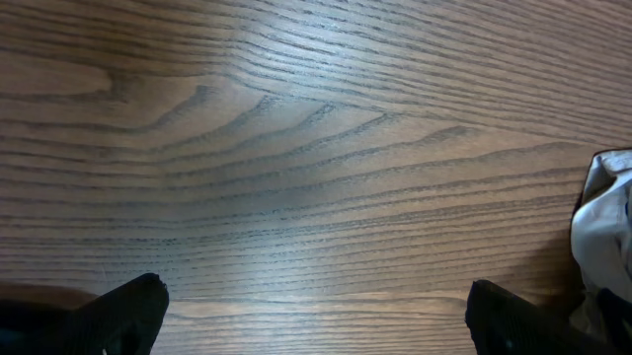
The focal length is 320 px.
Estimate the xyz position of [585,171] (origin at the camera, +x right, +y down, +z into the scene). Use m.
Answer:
(0.193, -0.006, 0.228)

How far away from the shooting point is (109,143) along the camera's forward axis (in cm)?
14.5

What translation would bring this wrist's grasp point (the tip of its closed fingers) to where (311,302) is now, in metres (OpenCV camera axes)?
(-0.003, 0.046, 0.112)

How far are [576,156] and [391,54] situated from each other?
0.527 feet

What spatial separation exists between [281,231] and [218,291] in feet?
0.17

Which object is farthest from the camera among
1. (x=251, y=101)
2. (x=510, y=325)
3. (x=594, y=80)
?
(x=594, y=80)

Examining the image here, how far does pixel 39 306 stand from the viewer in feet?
0.54

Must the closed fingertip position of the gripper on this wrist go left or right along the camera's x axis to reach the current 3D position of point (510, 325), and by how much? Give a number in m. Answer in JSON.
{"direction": "right", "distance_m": 0.047}

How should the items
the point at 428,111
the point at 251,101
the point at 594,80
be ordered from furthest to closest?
the point at 594,80 → the point at 428,111 → the point at 251,101

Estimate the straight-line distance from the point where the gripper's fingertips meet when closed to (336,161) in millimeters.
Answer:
93

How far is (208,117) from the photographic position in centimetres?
15.2

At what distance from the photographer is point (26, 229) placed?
0.489ft

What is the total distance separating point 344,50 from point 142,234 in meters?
0.14

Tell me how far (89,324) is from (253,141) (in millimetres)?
109

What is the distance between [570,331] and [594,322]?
0.28 m

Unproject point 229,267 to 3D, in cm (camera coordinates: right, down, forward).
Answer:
(-5.0, 5.1, 18.3)

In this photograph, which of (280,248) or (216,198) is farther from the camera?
(280,248)

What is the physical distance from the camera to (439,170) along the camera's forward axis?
0.20 meters

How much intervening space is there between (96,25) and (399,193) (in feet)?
0.56

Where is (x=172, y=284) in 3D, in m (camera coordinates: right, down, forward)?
(-0.081, 0.059, 0.178)

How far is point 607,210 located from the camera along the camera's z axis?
24.7 cm

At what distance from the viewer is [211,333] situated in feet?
0.64

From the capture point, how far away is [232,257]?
0.18m

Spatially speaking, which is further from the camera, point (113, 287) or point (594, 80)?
point (594, 80)

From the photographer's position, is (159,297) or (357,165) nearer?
(159,297)

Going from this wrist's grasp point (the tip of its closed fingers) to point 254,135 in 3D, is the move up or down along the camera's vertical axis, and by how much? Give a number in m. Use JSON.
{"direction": "up", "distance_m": 0.055}

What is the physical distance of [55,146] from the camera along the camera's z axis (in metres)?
0.14
